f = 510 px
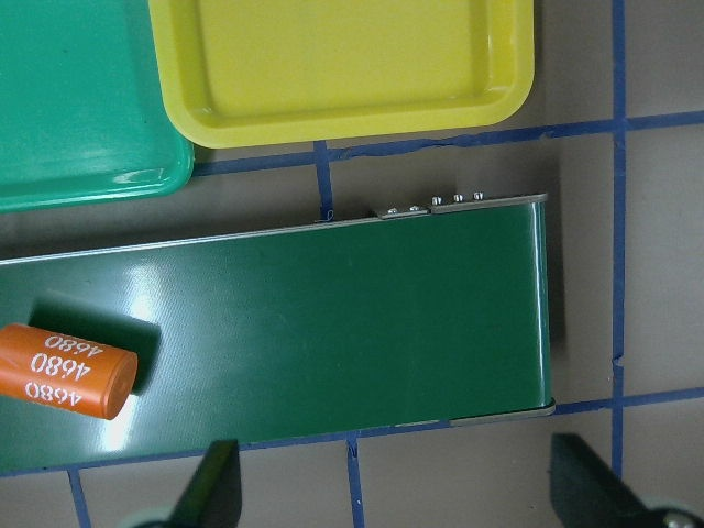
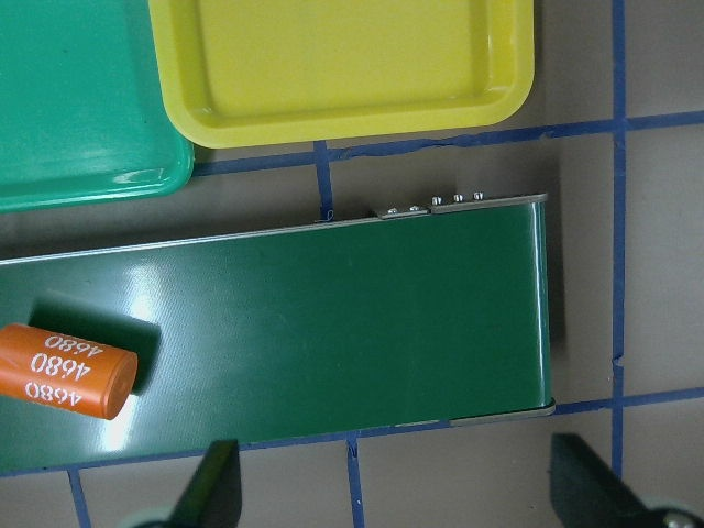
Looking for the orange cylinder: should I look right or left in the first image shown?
left
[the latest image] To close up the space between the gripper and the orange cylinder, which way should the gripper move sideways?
left
